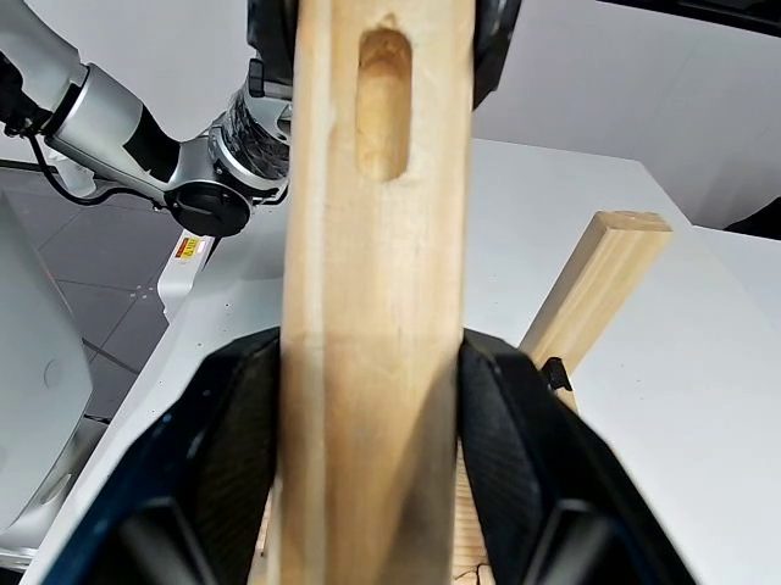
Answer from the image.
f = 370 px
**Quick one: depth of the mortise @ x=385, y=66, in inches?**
3.3 inches

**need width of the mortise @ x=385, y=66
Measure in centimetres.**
1.2 centimetres

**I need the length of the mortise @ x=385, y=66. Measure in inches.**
1.3 inches

